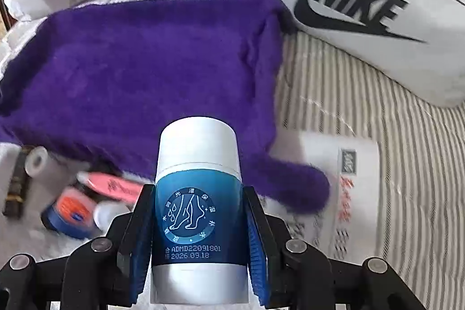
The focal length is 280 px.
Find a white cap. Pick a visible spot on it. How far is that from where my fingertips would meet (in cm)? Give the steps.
Where the fingertips would meet: pixel (201, 198), depth ≈ 12.9 cm
White cap: pixel (192, 142), depth ≈ 10.3 cm
Ahead = object depth - fingertip depth = 10.3 - 12.9 = -2.6 cm
Right of the fingertips ≈ -0.4 cm
Down from the fingertips ≈ -2.9 cm
Total distance = √(ahead² + right² + down²) = √((-2.6)² + (-0.4)² + (-2.9)²) = 3.9 cm
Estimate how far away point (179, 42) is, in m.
0.311
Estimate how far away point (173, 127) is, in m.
0.111
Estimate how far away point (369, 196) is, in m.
0.173
